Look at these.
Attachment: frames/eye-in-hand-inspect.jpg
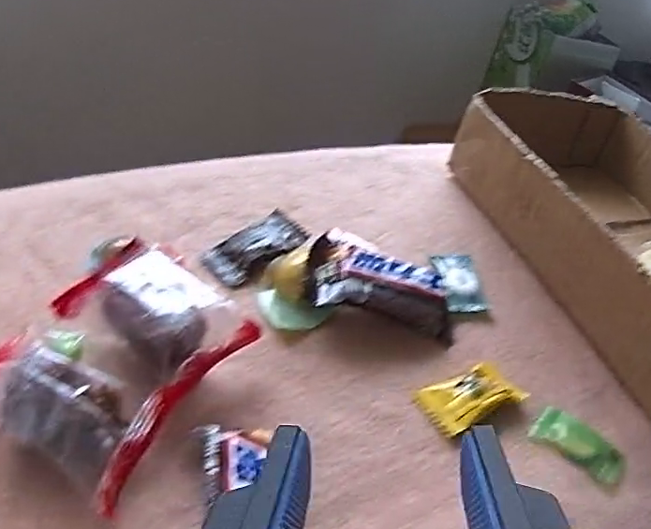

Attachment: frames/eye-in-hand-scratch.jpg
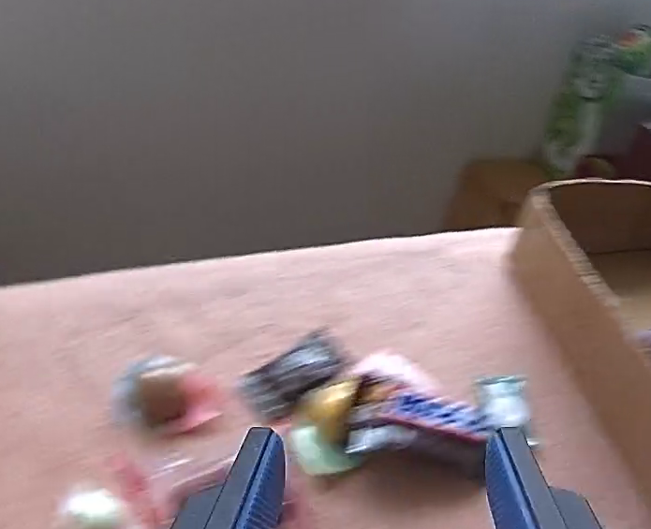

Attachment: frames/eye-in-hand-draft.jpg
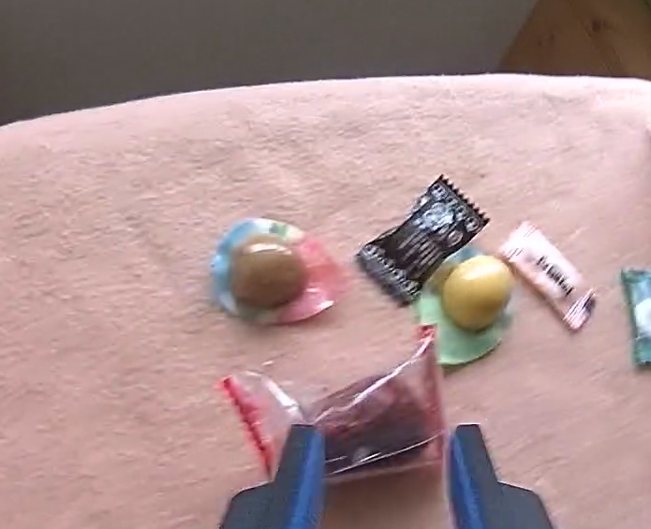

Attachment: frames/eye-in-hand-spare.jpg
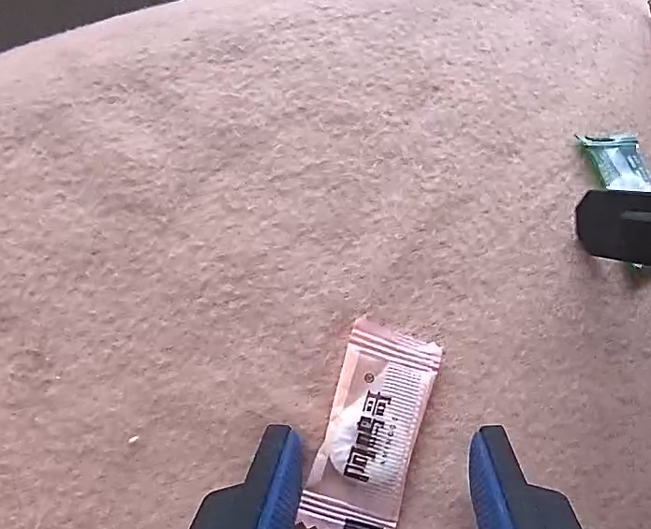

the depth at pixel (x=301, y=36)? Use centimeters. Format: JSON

{"estimate_cm": 16.7}

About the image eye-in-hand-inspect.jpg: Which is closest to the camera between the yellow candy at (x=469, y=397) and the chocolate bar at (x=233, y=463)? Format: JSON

{"estimate": "chocolate bar"}

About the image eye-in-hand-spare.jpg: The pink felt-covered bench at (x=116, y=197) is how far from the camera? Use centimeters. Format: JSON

{"estimate_cm": 14.0}

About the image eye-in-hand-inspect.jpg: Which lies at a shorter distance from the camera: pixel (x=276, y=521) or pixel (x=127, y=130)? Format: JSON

{"estimate": "pixel (x=276, y=521)"}

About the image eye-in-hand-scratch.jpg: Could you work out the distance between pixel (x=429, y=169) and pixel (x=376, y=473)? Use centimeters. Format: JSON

{"estimate_cm": 74.7}

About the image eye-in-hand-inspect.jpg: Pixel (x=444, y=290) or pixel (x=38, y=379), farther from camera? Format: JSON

{"estimate": "pixel (x=444, y=290)"}

